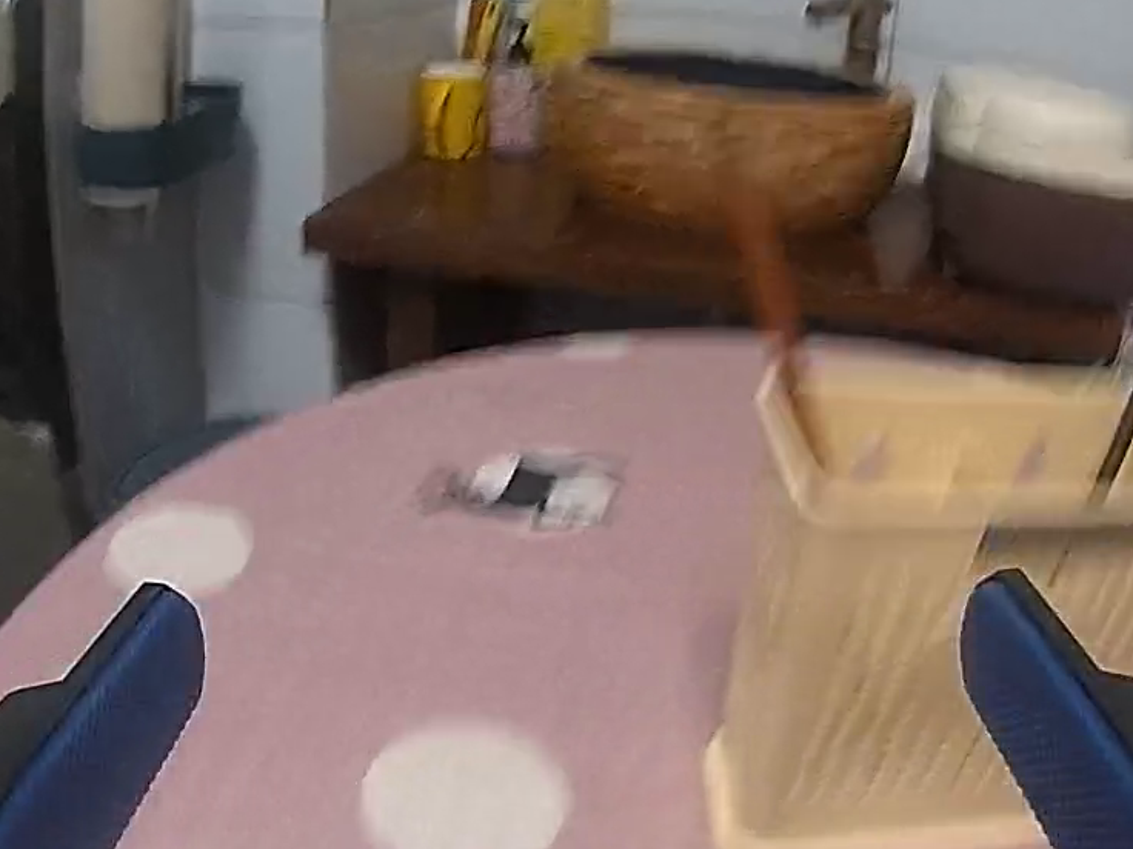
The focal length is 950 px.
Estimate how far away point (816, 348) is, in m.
0.692
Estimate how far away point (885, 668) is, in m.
0.241
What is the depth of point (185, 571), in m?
0.404
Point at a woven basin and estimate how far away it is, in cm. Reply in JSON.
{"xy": [659, 133], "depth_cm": 85.6}
